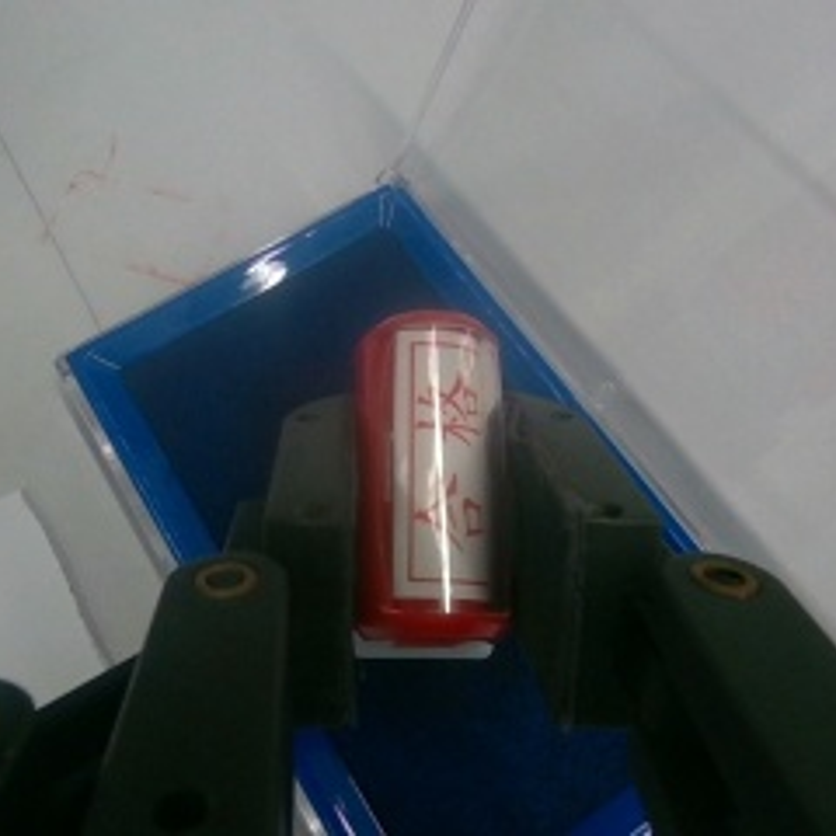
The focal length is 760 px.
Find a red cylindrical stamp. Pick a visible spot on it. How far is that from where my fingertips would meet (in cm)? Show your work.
Where the fingertips would meet: at (420, 461), depth ≈ 11.2 cm
Red cylindrical stamp: at (430, 426), depth ≈ 9.3 cm
Ahead = object depth − fingertip depth = 9.3 − 11.2 = -1.9 cm
Right of the fingertips ≈ 0.0 cm
Down from the fingertips ≈ -0.5 cm
Total distance = √(ahead² + right² + down²) = √((-1.9)² + 0.0² + (-0.5)²) = 2.0 cm
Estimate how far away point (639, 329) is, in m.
0.175
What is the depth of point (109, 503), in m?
0.161
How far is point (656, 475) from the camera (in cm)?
16.2
